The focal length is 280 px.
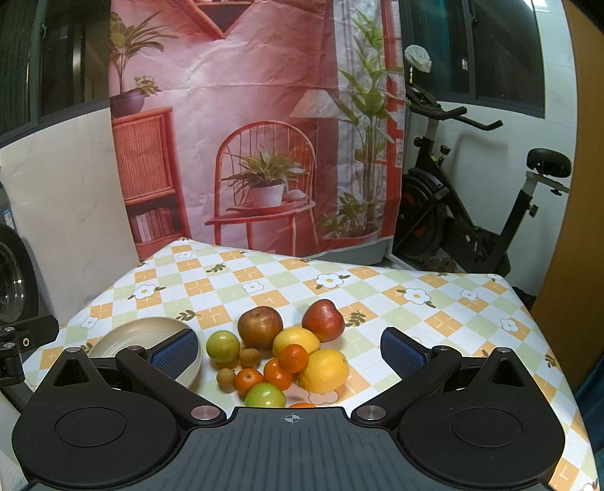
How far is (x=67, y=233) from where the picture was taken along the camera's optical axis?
100.1 centimetres

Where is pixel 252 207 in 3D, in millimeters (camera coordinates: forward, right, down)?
(1063, -138, -215)

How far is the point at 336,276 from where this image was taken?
0.592 m

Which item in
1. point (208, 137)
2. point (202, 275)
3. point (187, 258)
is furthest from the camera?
point (208, 137)

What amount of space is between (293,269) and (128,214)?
2.095 feet

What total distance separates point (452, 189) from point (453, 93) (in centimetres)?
72.6

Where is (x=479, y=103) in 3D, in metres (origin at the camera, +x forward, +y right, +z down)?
(1.113, 1.070, -0.897)

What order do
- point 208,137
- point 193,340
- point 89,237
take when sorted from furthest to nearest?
point 89,237
point 208,137
point 193,340

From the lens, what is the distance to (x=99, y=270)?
3.746 ft

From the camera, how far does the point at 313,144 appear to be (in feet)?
3.449

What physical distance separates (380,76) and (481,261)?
3.127 feet

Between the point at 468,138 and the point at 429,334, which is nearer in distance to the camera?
the point at 429,334

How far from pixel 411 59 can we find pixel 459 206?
3.328 feet

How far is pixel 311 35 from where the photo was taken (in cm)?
82.7

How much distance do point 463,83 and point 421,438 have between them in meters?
1.927

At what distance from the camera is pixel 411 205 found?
1.381 meters

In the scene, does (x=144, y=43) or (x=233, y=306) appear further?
(x=144, y=43)

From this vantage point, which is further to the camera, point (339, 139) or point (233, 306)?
point (339, 139)

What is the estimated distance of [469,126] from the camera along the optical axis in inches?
46.14

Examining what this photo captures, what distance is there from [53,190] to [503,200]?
84.88 inches

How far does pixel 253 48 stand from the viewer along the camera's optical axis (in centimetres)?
77.8

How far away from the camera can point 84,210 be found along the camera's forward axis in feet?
3.299

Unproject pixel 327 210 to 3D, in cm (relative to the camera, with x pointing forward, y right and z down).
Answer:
(121.8, 17.0, -23.3)
